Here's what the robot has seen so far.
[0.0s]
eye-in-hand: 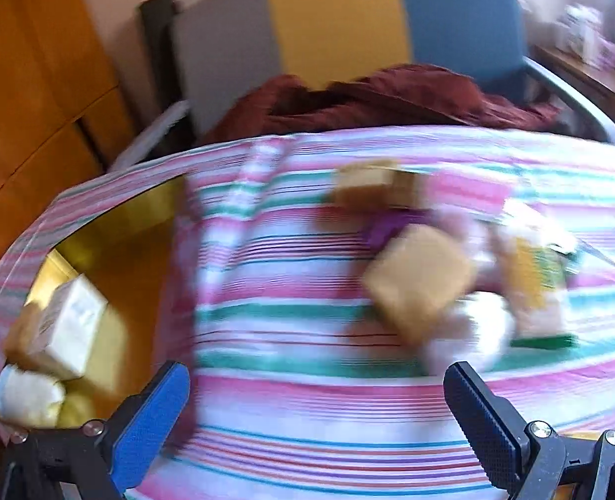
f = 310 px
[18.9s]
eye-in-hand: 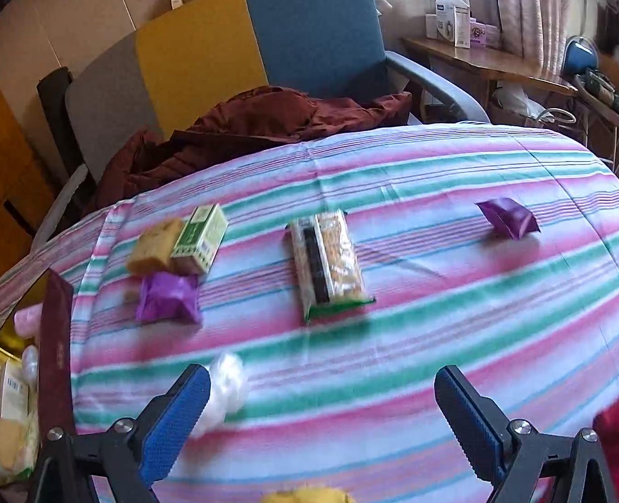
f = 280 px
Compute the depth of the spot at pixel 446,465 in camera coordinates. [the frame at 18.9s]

125 mm

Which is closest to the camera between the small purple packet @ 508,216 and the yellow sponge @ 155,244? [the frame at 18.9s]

the small purple packet

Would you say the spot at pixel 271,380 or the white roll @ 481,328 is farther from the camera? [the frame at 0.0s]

the spot at pixel 271,380

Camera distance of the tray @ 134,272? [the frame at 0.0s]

319 mm

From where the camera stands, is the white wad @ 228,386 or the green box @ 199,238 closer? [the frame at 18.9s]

the white wad

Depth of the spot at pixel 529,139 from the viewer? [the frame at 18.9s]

335 mm

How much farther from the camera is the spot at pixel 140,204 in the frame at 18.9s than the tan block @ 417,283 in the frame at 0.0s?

191 mm

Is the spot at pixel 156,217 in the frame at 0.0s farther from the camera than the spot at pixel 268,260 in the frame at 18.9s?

yes

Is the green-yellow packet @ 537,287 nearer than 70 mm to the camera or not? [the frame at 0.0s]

no

